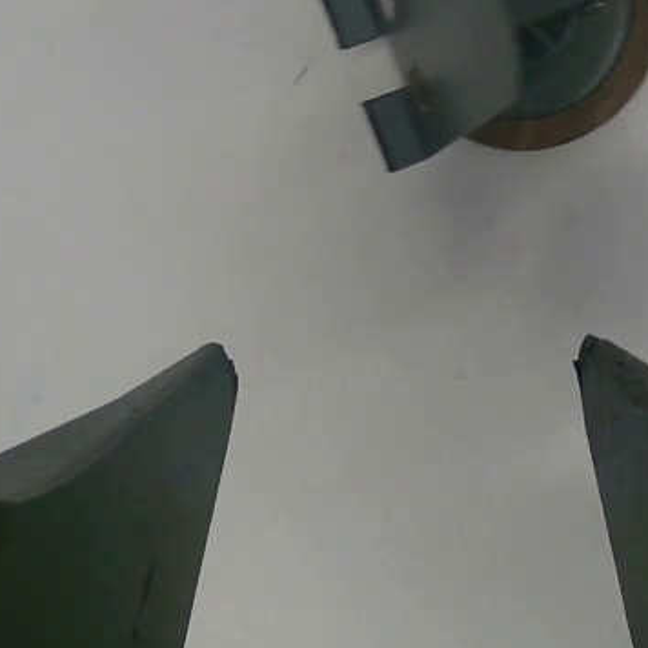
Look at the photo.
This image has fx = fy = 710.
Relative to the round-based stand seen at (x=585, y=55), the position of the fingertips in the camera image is lower.
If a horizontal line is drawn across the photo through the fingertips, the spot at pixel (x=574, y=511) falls below it.
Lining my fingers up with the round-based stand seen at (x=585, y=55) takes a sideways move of 5.9 cm to the right.
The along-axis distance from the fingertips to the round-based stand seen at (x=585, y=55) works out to 12.4 cm.
